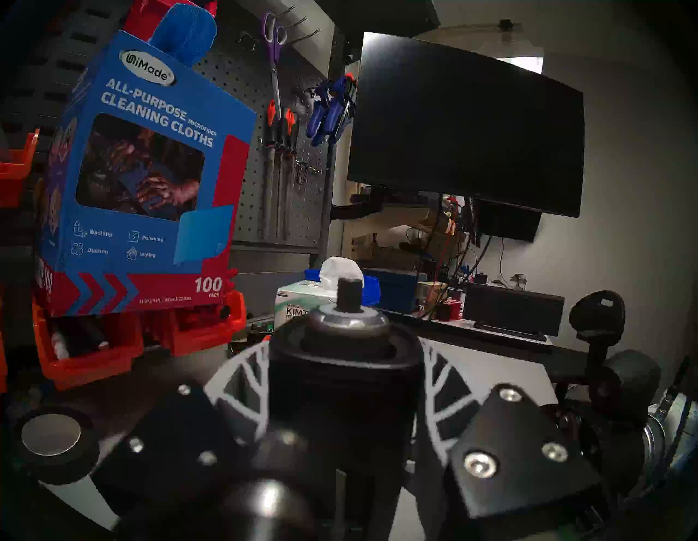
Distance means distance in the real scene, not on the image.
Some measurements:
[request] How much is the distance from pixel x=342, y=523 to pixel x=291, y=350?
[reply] about 6 centimeters
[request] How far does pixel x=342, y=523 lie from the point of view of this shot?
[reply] about 8 centimeters
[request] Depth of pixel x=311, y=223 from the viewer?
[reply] about 75 centimeters
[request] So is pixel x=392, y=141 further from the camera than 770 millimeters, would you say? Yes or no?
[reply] no
